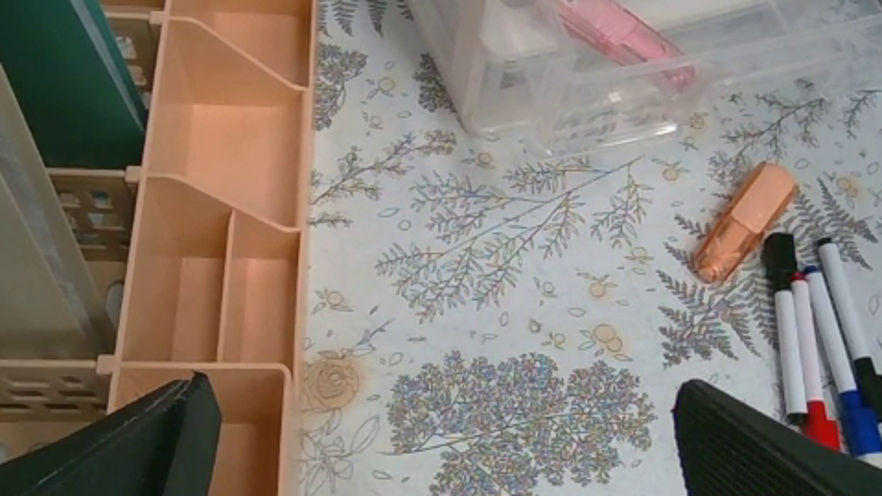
Listing the pink highlighter near (597, 21) and the orange highlighter near (766, 192) by position from left to right, someone accidentally reversed the order. Which ended up last, the pink highlighter near (597, 21) or the orange highlighter near (766, 192)?

the pink highlighter

Would the pink highlighter near (597, 21) be right of centre in a horizontally flipped copy of this image?

no

